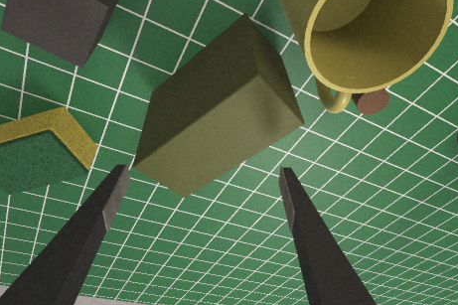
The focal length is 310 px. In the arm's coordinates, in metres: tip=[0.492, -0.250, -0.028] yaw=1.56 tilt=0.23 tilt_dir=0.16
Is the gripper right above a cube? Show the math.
Cube: pixel (60, 1)
Going straight down, the gripper lands at: (205, 152)
Gap right in the image ≈ -0.084 m
Gap up in the image ≈ 0.080 m
Image right, in the arm's axes = (cos(yaw), sin(yaw)) = (cos(1.56), sin(1.56)) = (0.011, 1.000)
Image up, in the arm's axes = (-sin(yaw), cos(yaw)) = (-1.000, 0.011)
Move = gap right × image right + gap up × image up = -0.084 × (0.011, 1.000) + 0.080 × (-1.000, 0.011) = (-0.081, -0.083) m
Goal = tip + move = (0.492, -0.250) + (-0.081, -0.083) = (0.411, -0.333) m
Length of the move = √((-0.081)² + (-0.083)²) = 0.116 m
Lined up (within 0.02 m)? 0.116 ≥ 0.02, so no
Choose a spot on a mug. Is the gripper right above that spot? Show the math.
Mug: pixel (363, 13)
Going straight down, the gripper lands at: (205, 152)
Gap right in the image ≈ 0.119 m
Gap up in the image ≈ 0.064 m
Image right, in the arm's axes = (cos(yaw), sin(yaw)) = (cos(1.56), sin(1.56)) = (0.011, 1.000)
Image up, in the arm's axes = (-sin(yaw), cos(yaw)) = (-1.000, 0.011)
Move = gap right × image right + gap up × image up = 0.119 × (0.011, 1.000) + 0.064 × (-1.000, 0.011) = (-0.063, 0.120) m
Goal = tip + move = (0.492, -0.250) + (-0.063, 0.120) = (0.429, -0.130) m
Length of the move = √((-0.063)² + 0.120²) = 0.136 m
Lined up (within 0.02 m)? 0.136 ≥ 0.02, so no
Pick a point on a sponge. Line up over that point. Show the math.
Sponge: pixel (37, 151)
Going straight down, the gripper lands at: (205, 152)
Gap right in the image ≈ -0.146 m
Gap up in the image ≈ -0.051 m
Image right, in the arm's axes = (cos(yaw), sin(yaw)) = (cos(1.56), sin(1.56)) = (0.011, 1.000)
Image up, in the arm's axes = (-sin(yaw), cos(yaw)) = (-1.000, 0.011)
Move = gap right × image right + gap up × image up = -0.146 × (0.011, 1.000) + (-0.051) × (-1.000, 0.011) = (0.049, -0.147) m
Goal = tip + move = (0.492, -0.250) + (0.049, -0.147) = (0.541, -0.397) m
Length of the move = √(0.049² + (-0.147)²) = 0.155 m
Lined up to begin with (within 0.02 m)? 0.155 ≥ 0.02, so no
